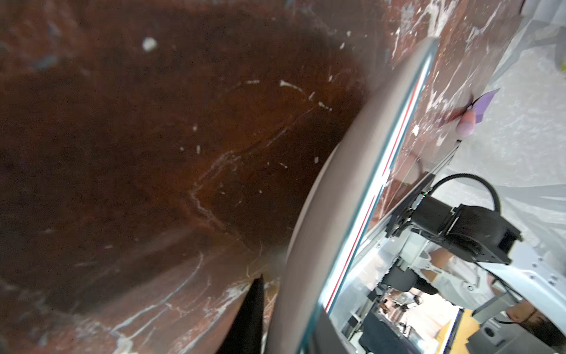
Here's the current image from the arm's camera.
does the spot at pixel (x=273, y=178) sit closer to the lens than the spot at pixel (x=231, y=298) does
yes
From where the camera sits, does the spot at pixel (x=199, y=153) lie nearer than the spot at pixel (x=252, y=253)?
yes
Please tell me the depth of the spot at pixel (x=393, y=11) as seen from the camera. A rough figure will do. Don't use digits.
eleven centimetres
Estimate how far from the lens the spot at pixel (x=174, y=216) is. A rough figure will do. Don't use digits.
eight centimetres
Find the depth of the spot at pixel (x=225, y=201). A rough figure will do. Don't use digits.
nine centimetres
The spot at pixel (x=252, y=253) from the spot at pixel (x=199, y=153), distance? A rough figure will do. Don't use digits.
eight centimetres
